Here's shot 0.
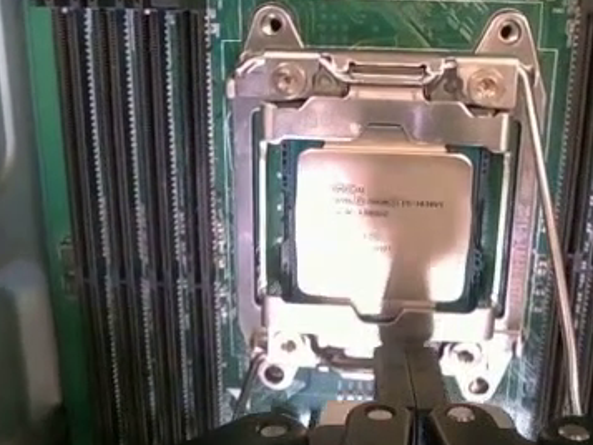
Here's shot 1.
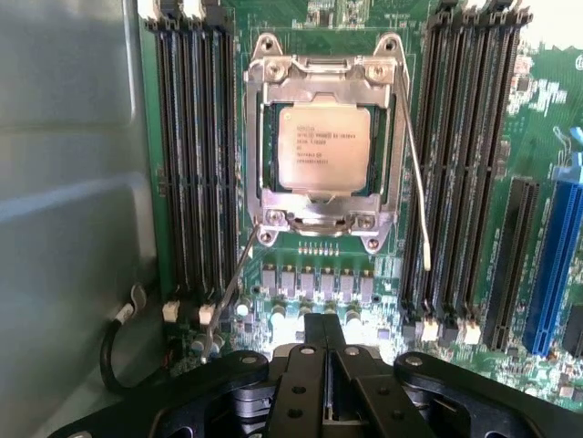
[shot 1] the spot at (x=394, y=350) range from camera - 201 mm.
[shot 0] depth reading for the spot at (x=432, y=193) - 154 mm.
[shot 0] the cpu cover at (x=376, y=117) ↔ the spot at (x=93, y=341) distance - 103 mm.
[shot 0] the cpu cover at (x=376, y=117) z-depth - 151 mm.
